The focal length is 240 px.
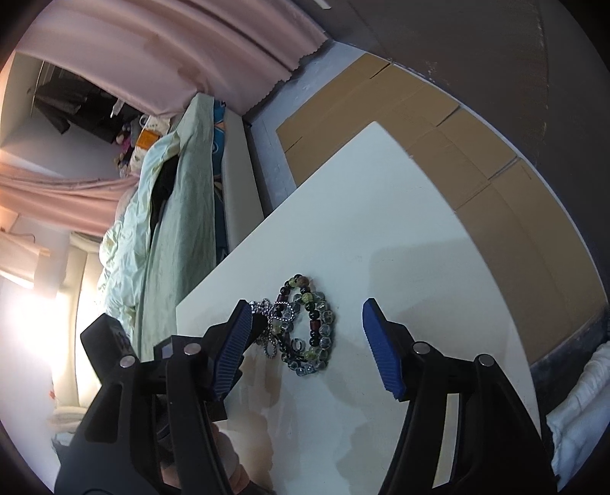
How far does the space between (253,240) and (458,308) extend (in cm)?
22.1

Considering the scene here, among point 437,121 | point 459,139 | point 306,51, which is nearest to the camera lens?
point 459,139

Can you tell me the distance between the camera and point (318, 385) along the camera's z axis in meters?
0.164

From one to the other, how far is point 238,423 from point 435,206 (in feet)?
0.991

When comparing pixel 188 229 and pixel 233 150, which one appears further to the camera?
pixel 233 150

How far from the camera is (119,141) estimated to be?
1.772 meters

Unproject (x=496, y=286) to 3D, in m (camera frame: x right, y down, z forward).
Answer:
(0.109, 0.024, 0.099)

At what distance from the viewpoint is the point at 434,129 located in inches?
23.40

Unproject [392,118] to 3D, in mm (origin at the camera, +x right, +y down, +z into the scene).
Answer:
(313, -452, 712)

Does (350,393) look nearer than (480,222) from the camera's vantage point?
Yes

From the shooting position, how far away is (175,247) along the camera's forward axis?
0.514 metres

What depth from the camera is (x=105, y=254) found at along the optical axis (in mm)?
1208

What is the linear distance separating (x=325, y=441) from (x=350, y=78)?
1.261m

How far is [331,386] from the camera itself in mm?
156

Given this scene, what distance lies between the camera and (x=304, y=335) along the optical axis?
0.614ft

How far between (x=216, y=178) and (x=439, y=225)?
84.5 cm

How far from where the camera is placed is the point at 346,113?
875 mm

